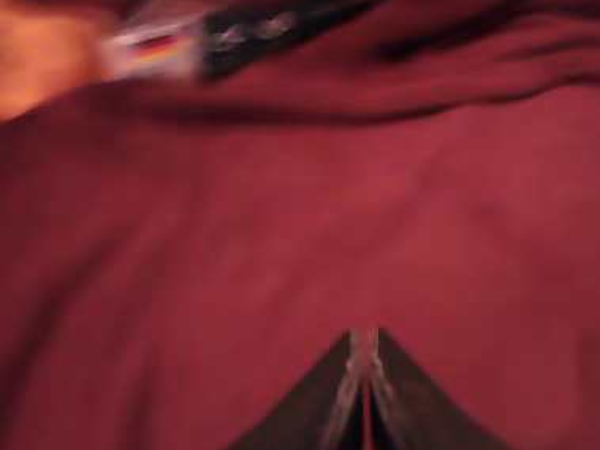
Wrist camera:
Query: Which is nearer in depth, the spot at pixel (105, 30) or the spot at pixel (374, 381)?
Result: spot at pixel (374, 381)
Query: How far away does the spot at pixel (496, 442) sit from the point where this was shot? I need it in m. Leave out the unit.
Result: 0.087
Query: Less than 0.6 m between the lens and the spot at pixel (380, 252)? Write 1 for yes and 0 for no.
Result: 1
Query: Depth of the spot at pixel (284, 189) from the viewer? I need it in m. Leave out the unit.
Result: 0.360
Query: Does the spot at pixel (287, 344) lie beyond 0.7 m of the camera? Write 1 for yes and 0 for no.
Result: 0
